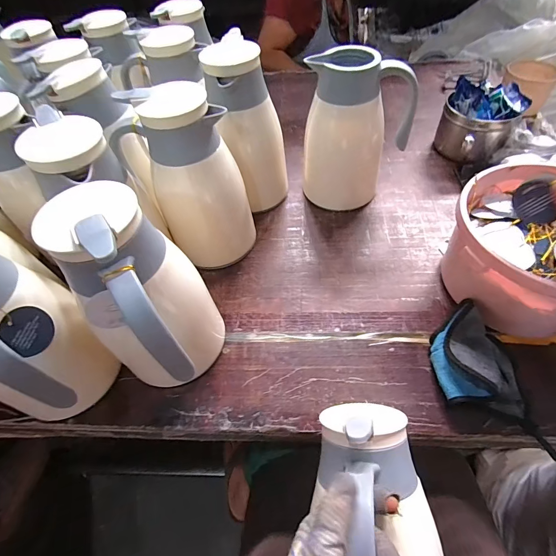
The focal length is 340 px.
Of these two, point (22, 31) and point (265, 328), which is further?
point (22, 31)

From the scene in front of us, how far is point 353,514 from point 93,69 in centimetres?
59.9

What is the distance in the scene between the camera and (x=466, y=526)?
0.392 meters

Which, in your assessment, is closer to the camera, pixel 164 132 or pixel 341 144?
pixel 164 132

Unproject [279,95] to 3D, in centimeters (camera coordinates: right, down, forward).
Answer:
(0.4, -48.5, 91.0)

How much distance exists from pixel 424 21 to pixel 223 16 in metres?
1.006

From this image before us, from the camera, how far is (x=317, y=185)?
2.027ft

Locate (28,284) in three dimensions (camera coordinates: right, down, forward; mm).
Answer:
(-255, 7, 351)

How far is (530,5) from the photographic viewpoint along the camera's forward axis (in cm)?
107.4

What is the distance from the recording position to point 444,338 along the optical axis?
43.6 cm

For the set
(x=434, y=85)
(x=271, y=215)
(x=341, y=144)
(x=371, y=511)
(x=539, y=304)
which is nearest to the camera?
(x=371, y=511)

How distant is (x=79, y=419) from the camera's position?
1.418 ft

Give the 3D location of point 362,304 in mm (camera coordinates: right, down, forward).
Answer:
(127, 40, 512)

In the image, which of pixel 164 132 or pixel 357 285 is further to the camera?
pixel 357 285

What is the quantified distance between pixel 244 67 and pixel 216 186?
0.563ft

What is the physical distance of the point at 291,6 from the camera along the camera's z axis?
1145 millimetres

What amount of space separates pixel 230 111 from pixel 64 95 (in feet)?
0.727

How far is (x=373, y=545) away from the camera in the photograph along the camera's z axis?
0.250m

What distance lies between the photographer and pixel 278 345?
0.477 metres

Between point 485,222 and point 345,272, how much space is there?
20.5cm

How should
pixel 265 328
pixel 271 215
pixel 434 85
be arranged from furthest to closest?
pixel 434 85, pixel 271 215, pixel 265 328

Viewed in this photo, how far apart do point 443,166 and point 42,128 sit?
673 millimetres

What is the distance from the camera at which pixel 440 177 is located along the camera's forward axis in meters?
0.674
